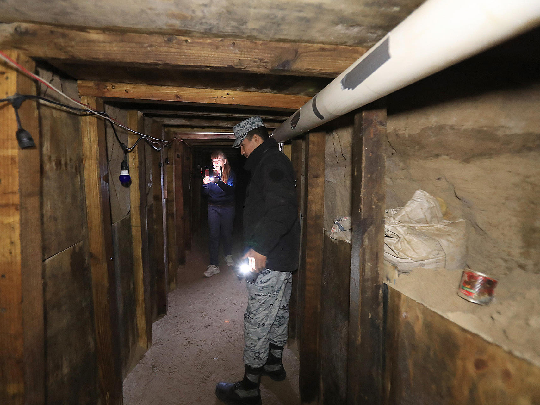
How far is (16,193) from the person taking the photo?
104cm

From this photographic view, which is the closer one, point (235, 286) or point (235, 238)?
point (235, 286)

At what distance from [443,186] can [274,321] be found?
5.75ft

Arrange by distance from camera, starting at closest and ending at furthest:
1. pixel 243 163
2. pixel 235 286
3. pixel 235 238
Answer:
1. pixel 235 286
2. pixel 235 238
3. pixel 243 163

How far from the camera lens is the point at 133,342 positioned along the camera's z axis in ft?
8.45

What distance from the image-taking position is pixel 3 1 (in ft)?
2.87

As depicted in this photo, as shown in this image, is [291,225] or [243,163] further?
[243,163]

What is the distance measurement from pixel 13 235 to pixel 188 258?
14.8 ft

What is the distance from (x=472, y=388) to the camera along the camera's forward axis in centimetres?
82

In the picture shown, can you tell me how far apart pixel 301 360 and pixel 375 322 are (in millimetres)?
1261

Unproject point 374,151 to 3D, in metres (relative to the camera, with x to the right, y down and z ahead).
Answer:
(0.49, -0.24, 1.26)

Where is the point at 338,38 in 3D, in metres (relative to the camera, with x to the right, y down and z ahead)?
(0.30, -0.72, 1.18)

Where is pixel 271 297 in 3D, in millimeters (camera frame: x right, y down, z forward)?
(8, 773, 2157)

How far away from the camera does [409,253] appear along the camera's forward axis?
1205 mm

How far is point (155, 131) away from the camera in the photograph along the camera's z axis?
9.93 feet

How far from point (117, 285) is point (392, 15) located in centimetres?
250

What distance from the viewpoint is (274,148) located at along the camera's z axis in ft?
7.04

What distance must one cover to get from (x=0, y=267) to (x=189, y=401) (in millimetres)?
1911

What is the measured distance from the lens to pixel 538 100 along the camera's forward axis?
951mm

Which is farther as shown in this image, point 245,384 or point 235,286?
point 235,286

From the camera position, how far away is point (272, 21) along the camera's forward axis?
1.02 metres

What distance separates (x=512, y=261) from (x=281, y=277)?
4.79 ft

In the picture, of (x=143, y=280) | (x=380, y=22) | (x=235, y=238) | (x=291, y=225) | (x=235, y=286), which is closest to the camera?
(x=380, y=22)
